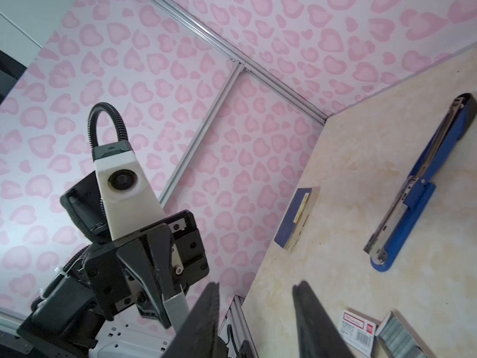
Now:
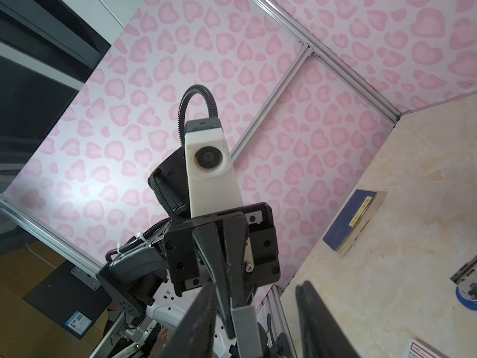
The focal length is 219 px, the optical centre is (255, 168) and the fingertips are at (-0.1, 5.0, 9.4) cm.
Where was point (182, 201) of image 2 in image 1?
[101, 221]
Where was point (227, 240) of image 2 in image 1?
[153, 250]
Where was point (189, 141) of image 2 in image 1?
[100, 168]
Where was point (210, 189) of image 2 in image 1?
[129, 209]
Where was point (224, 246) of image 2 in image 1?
[151, 257]
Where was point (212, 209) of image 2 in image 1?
[134, 227]
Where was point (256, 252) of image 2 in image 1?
[184, 256]
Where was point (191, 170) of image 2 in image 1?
[105, 195]
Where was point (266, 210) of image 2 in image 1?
[188, 216]
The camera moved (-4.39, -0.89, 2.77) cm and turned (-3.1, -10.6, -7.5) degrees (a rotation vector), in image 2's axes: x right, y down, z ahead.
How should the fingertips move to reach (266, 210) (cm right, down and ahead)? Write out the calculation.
In image 1: (188, 216)
Lens distortion: small
Without the rotation = (188, 216) rotated by (3.1, 10.6, 7.5) degrees = (226, 196)
Parallax in x = 226 - 266 = -40 px
Pixels from centre = 226 - 255 = -29 px
Depth = (focal length * move right - pixels from centre * move ahead) / parallax = (219 * (-4.39) - (-29) * 2.77) / (-40) = (-961.41 - (-80.33)) / (-40) = -881.08 / (-40) = 22.0 cm
Right of the camera ≈ 1.1 cm
Down from the camera ≈ 3.9 cm
From the fingertips = (right, down, depth) - fingertips = (1.1, 3.9, 22.0) - (-0.1, 5.0, 9.4) = (1.2, -1.1, 12.6) cm
Between the fingers? no
